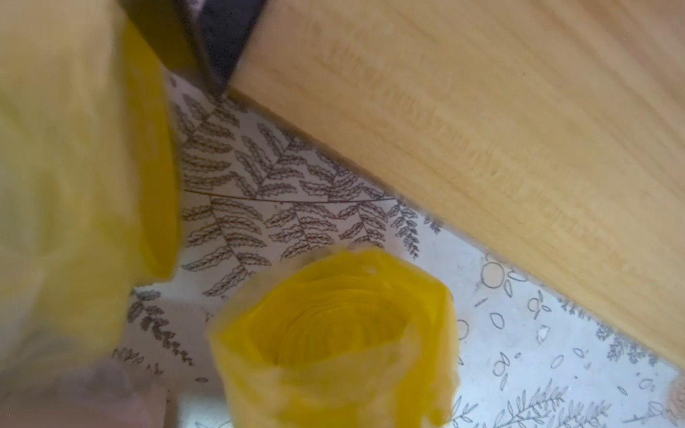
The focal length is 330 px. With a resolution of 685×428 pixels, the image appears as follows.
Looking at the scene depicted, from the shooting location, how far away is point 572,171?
4.46 inches

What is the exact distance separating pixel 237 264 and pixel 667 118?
0.16 metres

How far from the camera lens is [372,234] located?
0.356 ft

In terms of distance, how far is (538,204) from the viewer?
111 millimetres

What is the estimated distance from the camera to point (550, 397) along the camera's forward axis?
13.4 cm

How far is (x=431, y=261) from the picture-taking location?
0.11 meters

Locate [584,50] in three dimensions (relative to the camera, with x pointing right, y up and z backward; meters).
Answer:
(0.081, 0.051, -0.109)

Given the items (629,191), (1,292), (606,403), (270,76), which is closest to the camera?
(1,292)

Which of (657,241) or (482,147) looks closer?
(482,147)

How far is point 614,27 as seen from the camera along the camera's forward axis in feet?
0.36

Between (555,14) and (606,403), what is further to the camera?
(606,403)

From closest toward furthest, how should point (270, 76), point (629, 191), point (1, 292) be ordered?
1. point (1, 292)
2. point (270, 76)
3. point (629, 191)

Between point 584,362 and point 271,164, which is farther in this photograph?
point 584,362

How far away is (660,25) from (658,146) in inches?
1.56

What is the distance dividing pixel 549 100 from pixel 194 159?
0.11m

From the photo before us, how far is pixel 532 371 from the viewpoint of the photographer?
0.426ft

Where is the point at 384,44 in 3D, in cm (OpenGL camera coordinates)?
(1.2, 4.4, -9.4)

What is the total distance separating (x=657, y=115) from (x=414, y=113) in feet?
0.32

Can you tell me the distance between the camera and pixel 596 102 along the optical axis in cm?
11.2

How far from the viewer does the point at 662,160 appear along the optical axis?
0.400ft

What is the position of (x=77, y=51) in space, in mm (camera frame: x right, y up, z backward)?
(-43, 25, -56)

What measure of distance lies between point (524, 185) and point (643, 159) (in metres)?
0.05

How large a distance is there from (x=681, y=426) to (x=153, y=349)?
24.6 cm
